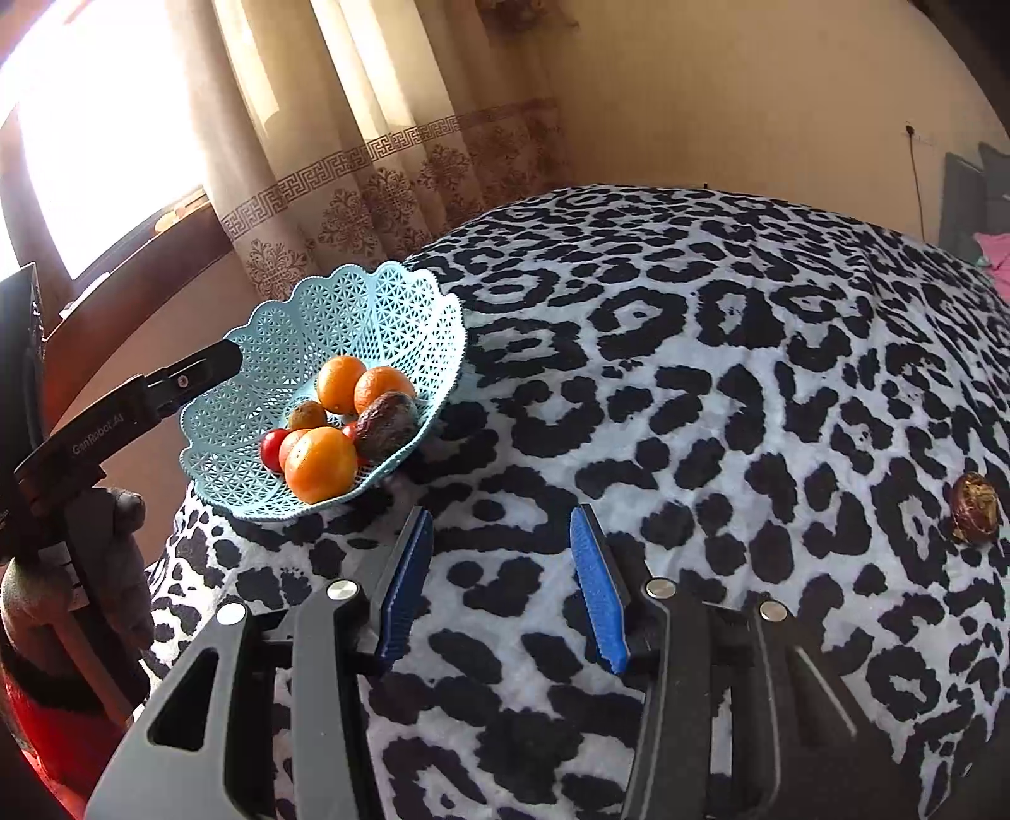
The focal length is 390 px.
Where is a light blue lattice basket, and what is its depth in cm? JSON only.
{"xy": [391, 314], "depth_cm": 29.2}
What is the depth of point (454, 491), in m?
0.203
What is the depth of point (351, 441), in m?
0.198
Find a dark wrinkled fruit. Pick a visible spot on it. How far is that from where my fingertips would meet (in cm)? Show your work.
Where the fingertips would meet: at (505, 523), depth: about 12.9 cm
Dark wrinkled fruit: at (387, 422), depth: about 19.7 cm
Ahead = object depth - fingertip depth = 19.7 - 12.9 = 6.8 cm
Right of the fingertips: about -6.1 cm
Down from the fingertips: about -3.3 cm
Straight-line distance = sqrt(ahead^2 + right^2 + down^2) = sqrt(6.8^2 + (-6.1)^2 + (-3.3)^2) = 9.7 cm
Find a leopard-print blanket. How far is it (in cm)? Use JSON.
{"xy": [766, 388], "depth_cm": 18.7}
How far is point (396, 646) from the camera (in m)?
0.069
